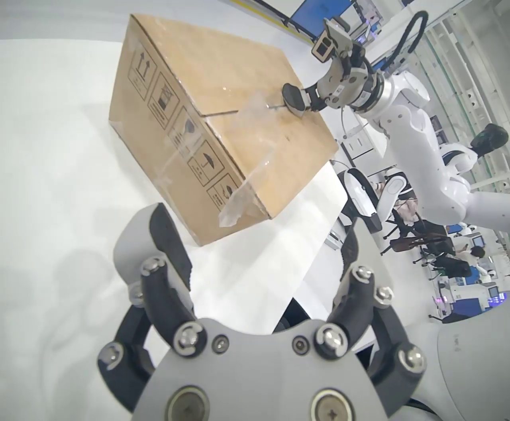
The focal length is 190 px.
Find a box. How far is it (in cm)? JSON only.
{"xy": [222, 92], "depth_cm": 20.5}
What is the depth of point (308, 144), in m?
0.311
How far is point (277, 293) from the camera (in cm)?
37.5
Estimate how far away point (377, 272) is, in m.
0.086
